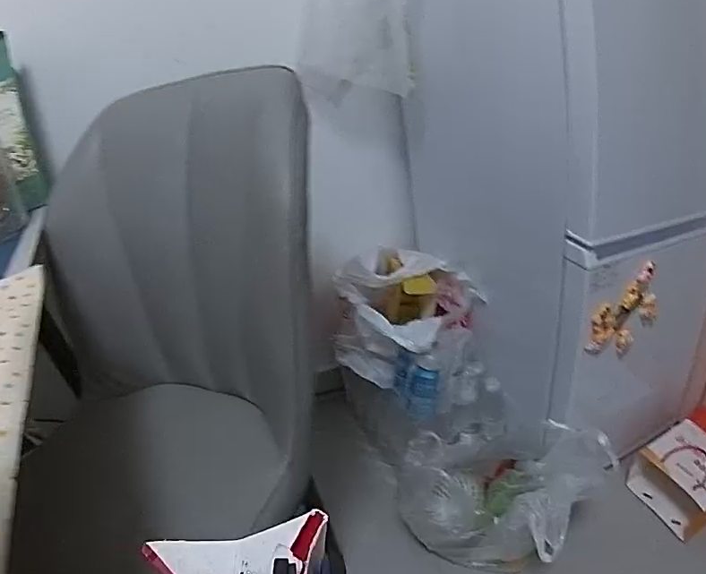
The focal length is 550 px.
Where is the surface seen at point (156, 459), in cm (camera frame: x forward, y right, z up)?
(70.1, -27.3, -23.2)

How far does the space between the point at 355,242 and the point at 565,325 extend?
0.546 meters

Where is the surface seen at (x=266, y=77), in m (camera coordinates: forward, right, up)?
(0.658, -0.100, 0.270)

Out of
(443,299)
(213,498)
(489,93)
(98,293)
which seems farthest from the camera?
(443,299)

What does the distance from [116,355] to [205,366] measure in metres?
0.156

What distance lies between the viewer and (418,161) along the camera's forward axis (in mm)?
1176

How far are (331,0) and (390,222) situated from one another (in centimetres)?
53.5

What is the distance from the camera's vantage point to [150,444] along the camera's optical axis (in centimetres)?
72.8

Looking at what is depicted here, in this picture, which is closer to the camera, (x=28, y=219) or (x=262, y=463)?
(x=262, y=463)

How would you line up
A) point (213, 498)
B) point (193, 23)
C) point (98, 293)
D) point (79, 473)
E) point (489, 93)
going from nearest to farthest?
point (213, 498), point (79, 473), point (98, 293), point (489, 93), point (193, 23)

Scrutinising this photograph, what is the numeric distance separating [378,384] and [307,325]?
0.521 m

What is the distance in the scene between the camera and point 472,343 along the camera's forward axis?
1099 mm

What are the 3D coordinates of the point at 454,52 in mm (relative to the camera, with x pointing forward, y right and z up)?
(924, 186, 432)

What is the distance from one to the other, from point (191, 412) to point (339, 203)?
2.031 feet

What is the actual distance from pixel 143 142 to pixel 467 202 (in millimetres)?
609

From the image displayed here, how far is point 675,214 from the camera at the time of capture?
2.823 ft

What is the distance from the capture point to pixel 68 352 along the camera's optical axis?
1004 millimetres

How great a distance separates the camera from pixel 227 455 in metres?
0.696

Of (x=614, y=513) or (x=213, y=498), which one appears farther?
(x=614, y=513)

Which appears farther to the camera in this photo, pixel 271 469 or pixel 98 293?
pixel 98 293

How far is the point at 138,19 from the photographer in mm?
915

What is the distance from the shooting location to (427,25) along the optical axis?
3.143 ft

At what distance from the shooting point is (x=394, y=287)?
1.166 metres
